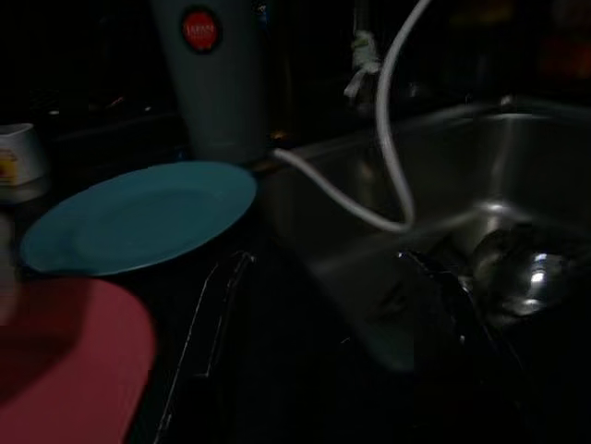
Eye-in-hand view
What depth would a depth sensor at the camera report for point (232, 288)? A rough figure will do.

8 cm.

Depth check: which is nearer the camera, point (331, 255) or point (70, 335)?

Point (70, 335).

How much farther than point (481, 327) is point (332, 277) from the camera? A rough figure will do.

49 cm.

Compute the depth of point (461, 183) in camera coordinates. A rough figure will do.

65 cm.

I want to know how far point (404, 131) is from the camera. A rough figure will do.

58 cm.

